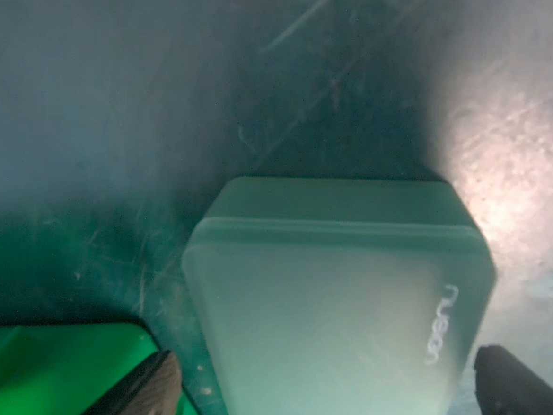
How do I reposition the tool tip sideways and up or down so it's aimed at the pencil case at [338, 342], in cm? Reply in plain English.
The move is 0.4 centimeters right and 2.1 centimeters up.
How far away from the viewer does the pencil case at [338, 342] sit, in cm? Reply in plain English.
Roughly 8.1 centimeters.
